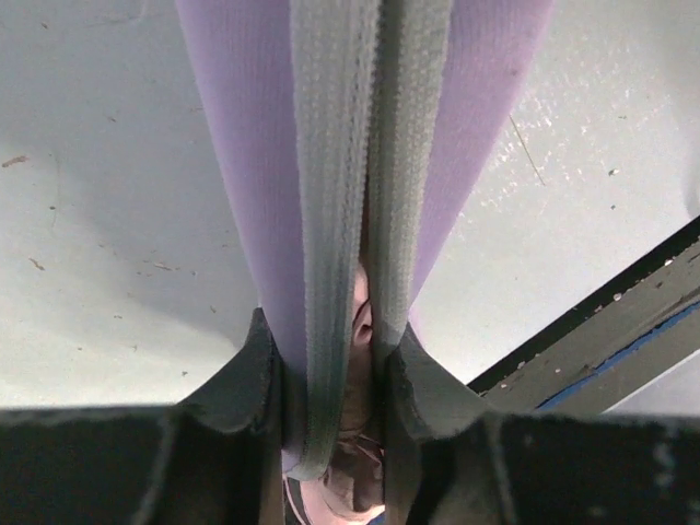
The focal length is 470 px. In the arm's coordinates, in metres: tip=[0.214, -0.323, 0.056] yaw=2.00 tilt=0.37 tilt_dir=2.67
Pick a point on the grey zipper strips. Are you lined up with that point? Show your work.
Grey zipper strips: at (331, 164)
Going straight down, the gripper lands at: (311, 243)
Gap right in the image ≈ -0.014 m (as if seen from straight overhead; perspective puts the point's pixel right of the landing spot)
Gap up in the image ≈ 0.076 m
Image right, in the arm's axes = (cos(yaw), sin(yaw)) = (cos(2.00), sin(2.00)) = (-0.416, 0.909)
Image up, in the arm's axes = (-sin(yaw), cos(yaw)) = (-0.909, -0.416)
Move = gap right × image right + gap up × image up = -0.014 × (-0.416, 0.909) + 0.076 × (-0.909, -0.416) = (-0.063, -0.044) m
New position = tip + move = (0.214, -0.323) + (-0.063, -0.044) = (0.151, -0.367) m
Distance to move = √((-0.063)² + (-0.044)²) = 0.077 m
Lined up (within 0.02 m)? 0.077 ≥ 0.02, so no
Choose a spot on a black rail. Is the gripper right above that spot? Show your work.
Black rail: at (649, 290)
Going straight down, the gripper lands at: (311, 243)
Gap right in the image ≈ 0.198 m
Gap up in the image ≈ -0.072 m
Image right, in the arm's axes = (cos(yaw), sin(yaw)) = (cos(2.00), sin(2.00)) = (-0.416, 0.909)
Image up, in the arm's axes = (-sin(yaw), cos(yaw)) = (-0.909, -0.416)
Move = gap right × image right + gap up × image up = 0.198 × (-0.416, 0.909) + (-0.072) × (-0.909, -0.416) = (-0.017, 0.210) m
New position = tip + move = (0.214, -0.323) + (-0.017, 0.210) = (0.197, -0.113) m
Distance to move = √((-0.017)² + 0.210²) = 0.211 m
Lined up (within 0.02 m)? 0.211 ≥ 0.02, so no
